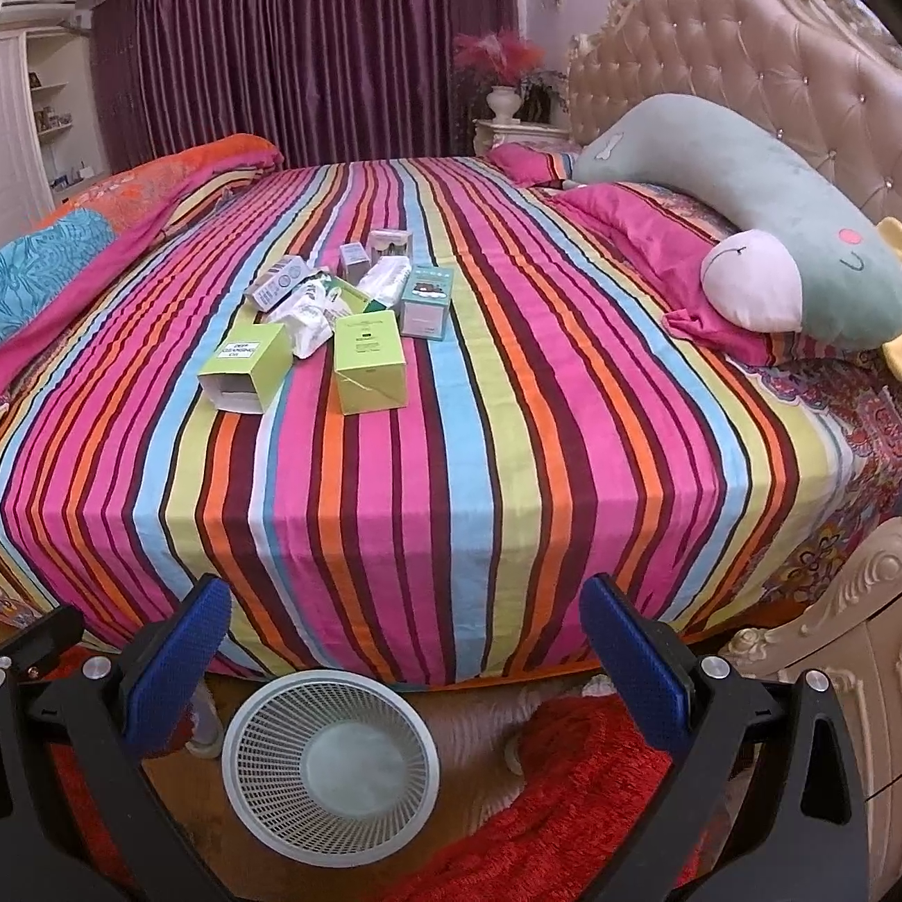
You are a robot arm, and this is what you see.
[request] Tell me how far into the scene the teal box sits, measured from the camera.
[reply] 0.397 m
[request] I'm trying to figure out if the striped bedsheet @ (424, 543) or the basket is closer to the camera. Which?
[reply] the striped bedsheet
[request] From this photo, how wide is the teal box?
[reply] 0.048 m
